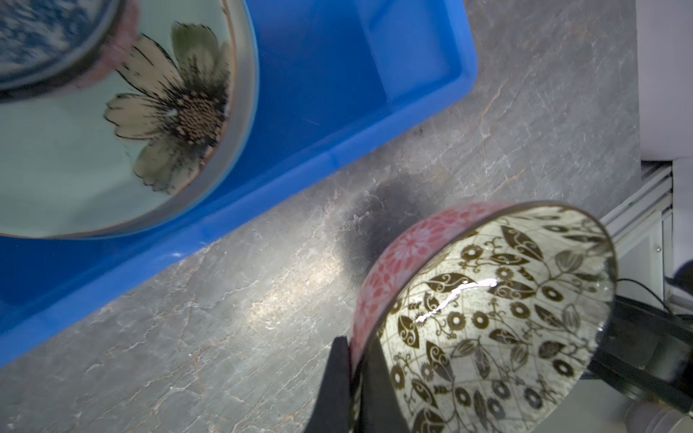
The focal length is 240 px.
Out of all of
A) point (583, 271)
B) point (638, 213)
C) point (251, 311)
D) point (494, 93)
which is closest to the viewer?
point (583, 271)

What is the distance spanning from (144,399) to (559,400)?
0.32 m

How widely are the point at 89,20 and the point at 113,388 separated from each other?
0.857 feet

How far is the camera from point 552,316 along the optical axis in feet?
0.41

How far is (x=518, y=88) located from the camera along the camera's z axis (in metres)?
0.28

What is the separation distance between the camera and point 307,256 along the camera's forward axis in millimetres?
243

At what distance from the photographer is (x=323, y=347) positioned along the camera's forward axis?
0.27 meters

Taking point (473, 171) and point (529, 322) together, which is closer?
point (529, 322)

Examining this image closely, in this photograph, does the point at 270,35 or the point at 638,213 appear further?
the point at 638,213

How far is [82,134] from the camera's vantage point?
0.15 meters

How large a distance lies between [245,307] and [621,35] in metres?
0.56

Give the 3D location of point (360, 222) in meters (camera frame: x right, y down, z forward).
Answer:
(0.010, 0.009, 0.254)

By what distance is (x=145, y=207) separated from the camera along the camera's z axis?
15.1 cm

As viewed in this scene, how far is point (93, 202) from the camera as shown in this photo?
147 mm

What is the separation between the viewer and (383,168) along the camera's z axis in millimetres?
251

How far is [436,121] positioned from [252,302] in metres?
0.25

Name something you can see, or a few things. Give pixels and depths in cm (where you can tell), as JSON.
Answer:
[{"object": "bin", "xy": [338, 75], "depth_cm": 21.5}, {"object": "flower plate", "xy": [56, 169]}]

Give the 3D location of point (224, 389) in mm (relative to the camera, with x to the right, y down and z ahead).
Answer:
(-126, 165, 243)
